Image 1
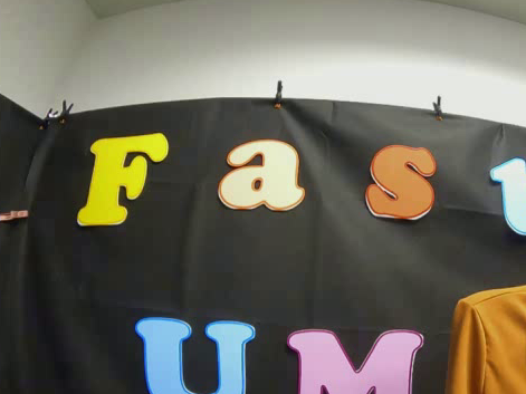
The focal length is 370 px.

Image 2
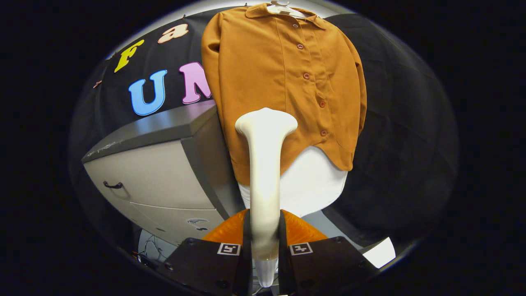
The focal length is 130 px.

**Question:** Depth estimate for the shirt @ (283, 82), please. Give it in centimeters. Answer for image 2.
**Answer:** That's 24.7 centimeters.

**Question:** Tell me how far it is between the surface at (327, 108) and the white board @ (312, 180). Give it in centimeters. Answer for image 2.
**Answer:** Looks like 23.7 centimeters.

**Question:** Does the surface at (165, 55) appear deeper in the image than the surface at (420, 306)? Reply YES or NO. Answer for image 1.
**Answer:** YES

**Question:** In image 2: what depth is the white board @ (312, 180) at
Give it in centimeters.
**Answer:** Looks like 37.5 centimeters.

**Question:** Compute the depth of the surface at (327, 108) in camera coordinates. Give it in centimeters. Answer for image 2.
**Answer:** It's about 29.0 centimeters away.

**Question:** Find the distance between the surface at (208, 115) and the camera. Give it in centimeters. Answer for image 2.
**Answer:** 19.0 centimeters from the camera.

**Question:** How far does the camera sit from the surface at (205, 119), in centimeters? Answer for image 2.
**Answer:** Its depth is about 17.8 centimeters.

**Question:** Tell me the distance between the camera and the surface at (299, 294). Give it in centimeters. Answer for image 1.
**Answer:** Around 89.0 centimeters.

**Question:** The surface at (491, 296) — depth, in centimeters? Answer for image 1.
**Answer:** Around 37.6 centimeters.

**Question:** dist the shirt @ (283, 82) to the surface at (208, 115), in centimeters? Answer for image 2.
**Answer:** That's roughly 17.4 centimeters.

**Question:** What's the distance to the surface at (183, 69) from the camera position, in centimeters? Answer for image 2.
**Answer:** About 53.6 centimeters.

